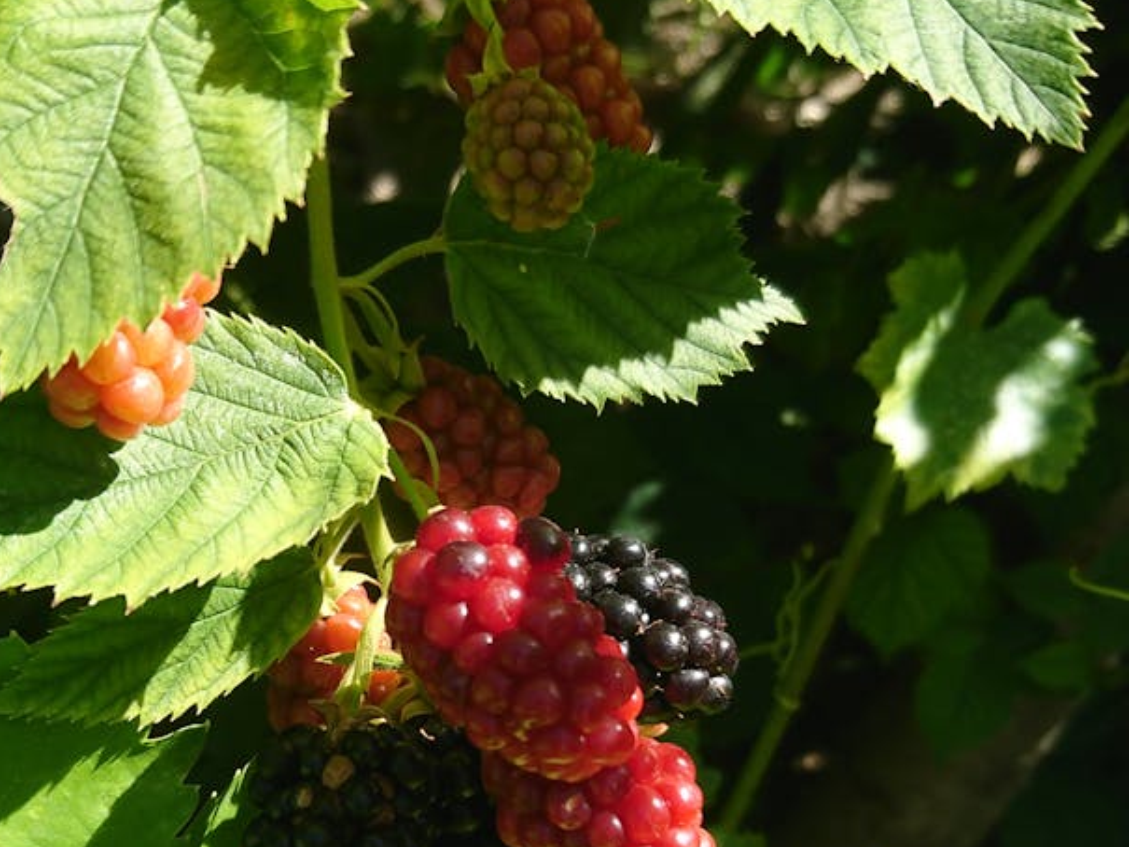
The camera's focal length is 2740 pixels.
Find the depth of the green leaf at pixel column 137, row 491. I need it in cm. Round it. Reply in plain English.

The distance between the lens and the green leaf at pixel column 137, row 491 is 25 centimeters.

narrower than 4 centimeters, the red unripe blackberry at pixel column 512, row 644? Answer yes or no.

yes

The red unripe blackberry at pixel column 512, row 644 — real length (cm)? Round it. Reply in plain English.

Lengthwise, the red unripe blackberry at pixel column 512, row 644 comes in at around 3 centimeters.

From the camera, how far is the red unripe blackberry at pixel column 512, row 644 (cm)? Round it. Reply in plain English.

The camera depth at the red unripe blackberry at pixel column 512, row 644 is 25 centimeters.

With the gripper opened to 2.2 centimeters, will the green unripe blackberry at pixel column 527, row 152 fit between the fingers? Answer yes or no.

yes

